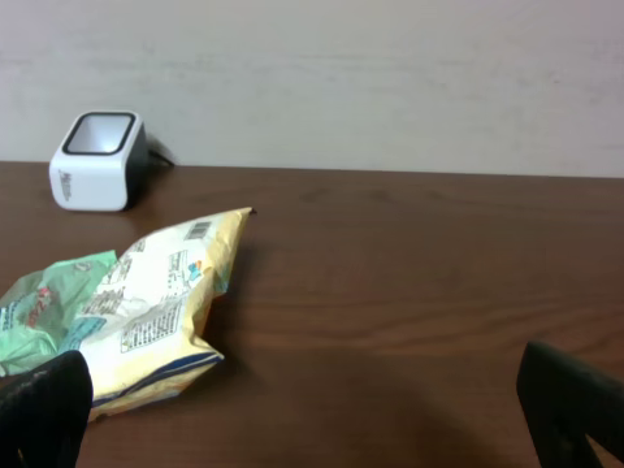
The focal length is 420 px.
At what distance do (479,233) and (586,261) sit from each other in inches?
4.15

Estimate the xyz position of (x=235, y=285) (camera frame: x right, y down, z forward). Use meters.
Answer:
(-0.069, 0.047, 0.381)

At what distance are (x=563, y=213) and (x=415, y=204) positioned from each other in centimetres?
17.8

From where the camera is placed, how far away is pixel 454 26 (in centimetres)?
51.5

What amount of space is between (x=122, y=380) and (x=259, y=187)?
35.1cm

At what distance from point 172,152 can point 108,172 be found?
0.151m

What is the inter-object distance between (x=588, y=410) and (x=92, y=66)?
0.622 meters

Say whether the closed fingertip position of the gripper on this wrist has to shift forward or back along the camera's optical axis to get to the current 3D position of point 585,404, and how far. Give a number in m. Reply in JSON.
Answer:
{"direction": "back", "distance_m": 0.018}

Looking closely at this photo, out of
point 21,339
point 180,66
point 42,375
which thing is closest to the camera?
point 42,375

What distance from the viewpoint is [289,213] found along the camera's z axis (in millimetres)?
498

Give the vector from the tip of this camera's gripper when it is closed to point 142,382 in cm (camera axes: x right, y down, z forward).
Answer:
(-9.4, 5.2, 14.5)

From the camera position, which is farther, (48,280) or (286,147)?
(286,147)

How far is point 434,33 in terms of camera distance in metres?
0.519

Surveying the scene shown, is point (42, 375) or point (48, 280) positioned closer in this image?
point (42, 375)

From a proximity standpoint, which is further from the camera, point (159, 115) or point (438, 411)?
point (159, 115)

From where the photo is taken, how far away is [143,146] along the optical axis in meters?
0.531

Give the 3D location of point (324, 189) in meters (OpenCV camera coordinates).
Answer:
(0.016, -0.059, 0.557)

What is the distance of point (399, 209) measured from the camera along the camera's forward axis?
514 mm

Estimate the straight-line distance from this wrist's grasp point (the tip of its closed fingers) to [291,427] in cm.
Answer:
19.2

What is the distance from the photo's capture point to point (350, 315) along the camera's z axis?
1.166 feet

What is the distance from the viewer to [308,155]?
0.600m

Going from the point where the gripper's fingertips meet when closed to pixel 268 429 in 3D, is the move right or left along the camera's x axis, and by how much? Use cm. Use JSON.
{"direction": "left", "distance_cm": 2.3}

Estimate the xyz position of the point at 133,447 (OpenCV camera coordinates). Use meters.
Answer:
(-0.107, 0.128, 0.247)

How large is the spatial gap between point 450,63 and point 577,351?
371 millimetres

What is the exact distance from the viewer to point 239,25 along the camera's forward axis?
1.684ft

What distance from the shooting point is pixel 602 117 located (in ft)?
1.879

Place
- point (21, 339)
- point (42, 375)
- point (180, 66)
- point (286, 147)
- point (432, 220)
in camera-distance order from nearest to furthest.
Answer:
1. point (42, 375)
2. point (21, 339)
3. point (432, 220)
4. point (180, 66)
5. point (286, 147)
